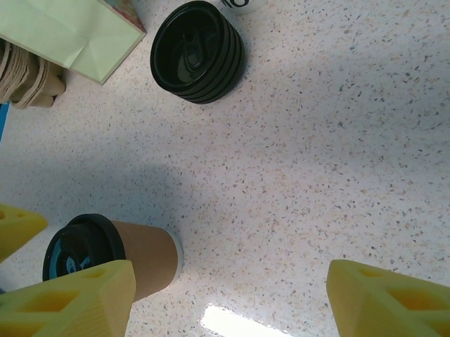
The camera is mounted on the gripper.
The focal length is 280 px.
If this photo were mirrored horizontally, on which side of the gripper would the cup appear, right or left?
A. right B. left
A.
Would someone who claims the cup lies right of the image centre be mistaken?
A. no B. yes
B.
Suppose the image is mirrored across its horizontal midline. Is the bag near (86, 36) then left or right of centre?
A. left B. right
A.
